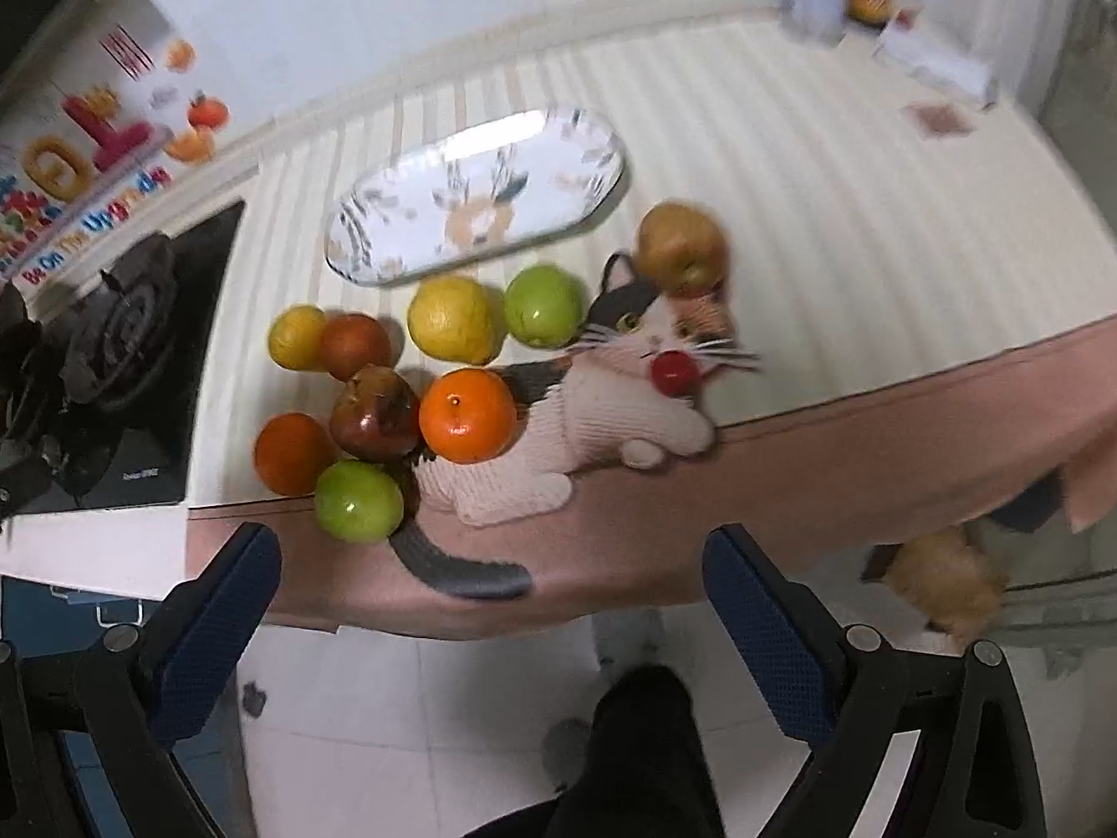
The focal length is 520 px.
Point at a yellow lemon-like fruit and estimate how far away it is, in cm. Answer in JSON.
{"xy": [454, 317], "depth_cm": 34.5}
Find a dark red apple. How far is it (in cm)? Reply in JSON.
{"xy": [372, 410], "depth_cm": 33.2}
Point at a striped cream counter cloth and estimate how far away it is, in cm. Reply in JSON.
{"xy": [870, 213], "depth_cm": 32.5}
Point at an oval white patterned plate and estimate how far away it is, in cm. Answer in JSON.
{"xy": [577, 191], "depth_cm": 41.5}
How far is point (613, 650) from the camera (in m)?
0.940
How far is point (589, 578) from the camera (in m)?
0.299
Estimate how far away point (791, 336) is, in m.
0.314
